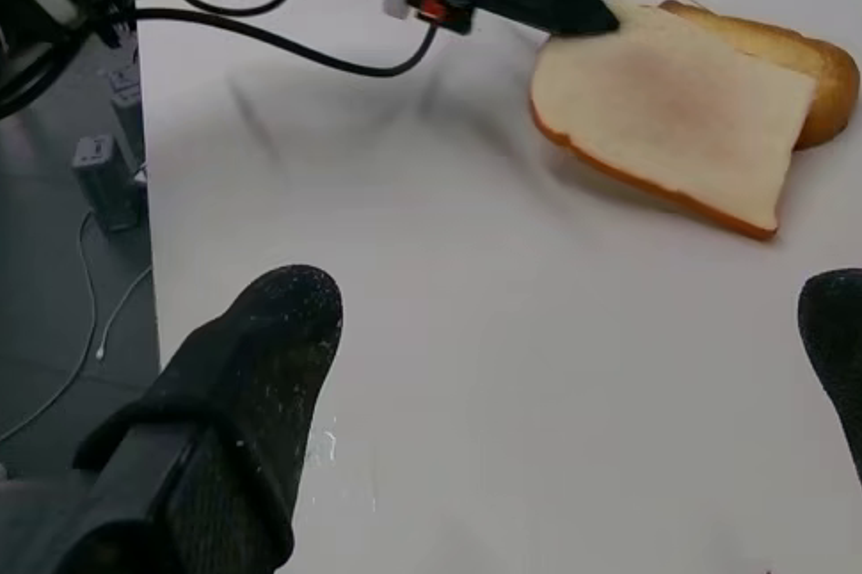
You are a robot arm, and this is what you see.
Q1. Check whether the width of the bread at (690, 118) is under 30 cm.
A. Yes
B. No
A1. A

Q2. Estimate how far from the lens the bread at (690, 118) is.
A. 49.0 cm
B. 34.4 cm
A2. B

